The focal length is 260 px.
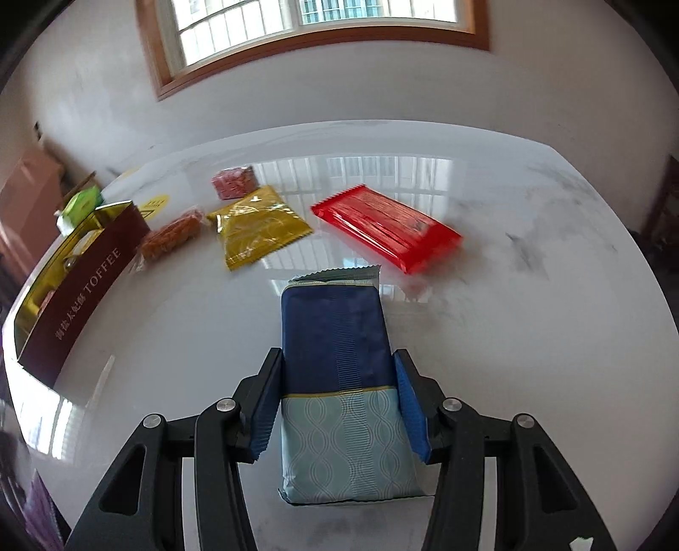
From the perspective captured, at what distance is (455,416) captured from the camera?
2.70 inches

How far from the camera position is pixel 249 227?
198 millimetres

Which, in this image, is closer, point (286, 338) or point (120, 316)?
point (286, 338)

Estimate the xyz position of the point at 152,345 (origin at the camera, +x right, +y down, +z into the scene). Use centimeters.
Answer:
(-12.9, 4.1, 14.3)

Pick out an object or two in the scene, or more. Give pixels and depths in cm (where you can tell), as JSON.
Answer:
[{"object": "small pink packet", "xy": [234, 182], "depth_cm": 24.4}, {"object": "green box", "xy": [81, 206]}, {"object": "orange snack bag", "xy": [172, 237], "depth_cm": 21.1}, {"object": "gold packet", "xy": [259, 229], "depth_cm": 19.7}, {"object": "red packet", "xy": [386, 229], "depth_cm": 17.2}]

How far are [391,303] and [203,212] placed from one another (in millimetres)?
202

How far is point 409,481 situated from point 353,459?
23 millimetres

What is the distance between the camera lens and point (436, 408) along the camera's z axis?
73mm

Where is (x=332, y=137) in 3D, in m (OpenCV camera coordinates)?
(-0.009, -0.237, 0.365)

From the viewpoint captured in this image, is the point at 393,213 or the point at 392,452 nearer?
the point at 392,452

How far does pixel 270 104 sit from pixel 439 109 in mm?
688

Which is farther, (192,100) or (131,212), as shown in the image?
(192,100)

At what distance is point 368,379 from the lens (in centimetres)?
10.0

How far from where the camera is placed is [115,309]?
0.17m

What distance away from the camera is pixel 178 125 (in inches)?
37.69

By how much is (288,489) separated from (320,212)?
18.3 centimetres

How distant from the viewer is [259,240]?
0.628 feet

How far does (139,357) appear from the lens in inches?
5.39
